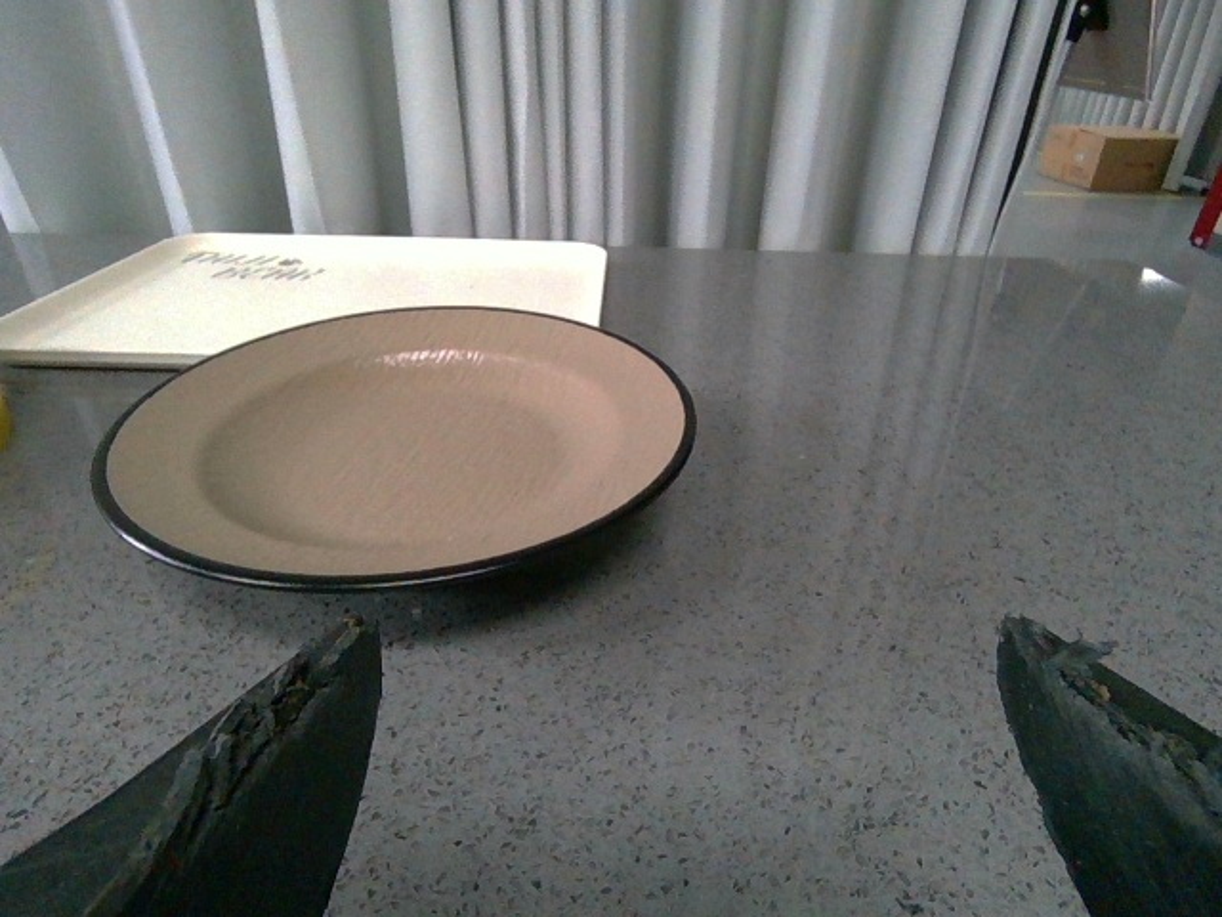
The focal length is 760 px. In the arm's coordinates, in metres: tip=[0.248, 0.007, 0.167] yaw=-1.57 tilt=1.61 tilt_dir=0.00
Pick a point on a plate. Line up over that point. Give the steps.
Plate: at (405, 447)
Spot straight below the gripper: below the picture
Offset right in the picture ≈ -0.100 m
Offset up in the picture ≈ 0.222 m
Picture right, in the arm's axes = (cos(yaw), sin(yaw)) = (cos(-1.57), sin(-1.57)) = (0.001, -1.000)
Picture up, in the arm's axes = (-sin(yaw), cos(yaw)) = (1.000, 0.001)
Move = offset right × picture right + offset up × picture up = -0.100 × (0.001, -1.000) + 0.222 × (1.000, 0.001) = (0.222, 0.100) m
Goal = tip + move = (0.248, 0.007) + (0.222, 0.100) = (0.470, 0.107) m
Distance to move = √(0.222² + 0.100²) = 0.243 m
Lined up already (within 0.02 m)? 0.243 ≥ 0.02, so no
